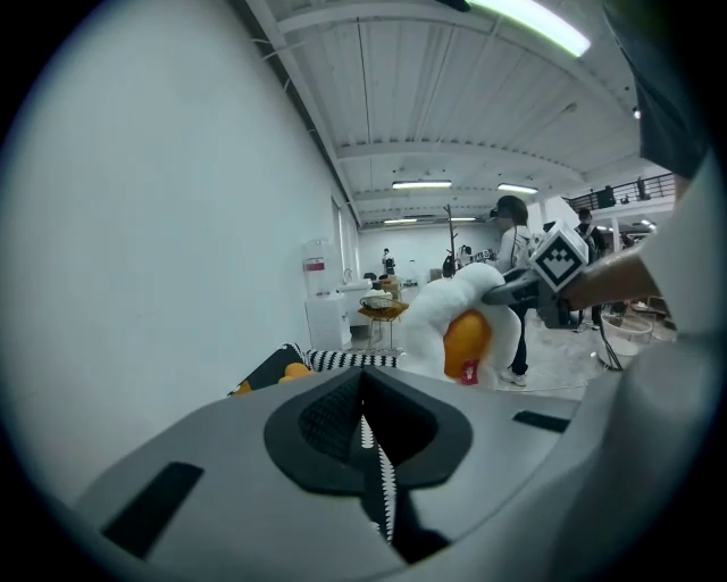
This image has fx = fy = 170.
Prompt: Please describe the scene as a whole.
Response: The photo is a wide-angle view of a bright indoor space with white walls, a pale floor and long ceiling lights. Gripper jaws fill the foreground, and a soft white and orange object is being held on the right. People and various furnishings are visible in the background.

Prompt: How far is the spot at (x=216, y=211) from where the picture was taken (millimeters)? Digits only.
Response: 527

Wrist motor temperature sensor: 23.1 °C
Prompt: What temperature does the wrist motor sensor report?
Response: The wrist motor sensor reports a temperature of 23.1 °C.

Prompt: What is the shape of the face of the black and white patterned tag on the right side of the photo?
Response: The face of the tag is square, and it appears turned so that it resembles a diamond.

Prompt: Need depth of the spot at (x=398, y=213) from the camera. Use millimeters. Digits only.
Response: 4971

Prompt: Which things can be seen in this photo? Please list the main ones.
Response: The photo shows a gripper, a white and orange plush object, a patterned marker tag, several people, ceiling lights, a water dispenser and a coat stand.

Prompt: Camera-to-held pillow at pixel (x=453, y=324) range (millimeters)? Digits only.
Response: 288

Prompt: Which object lies further away from the lens, the spot at (x=307, y=254) or the spot at (x=379, y=363)?
Response: spot at (x=307, y=254)

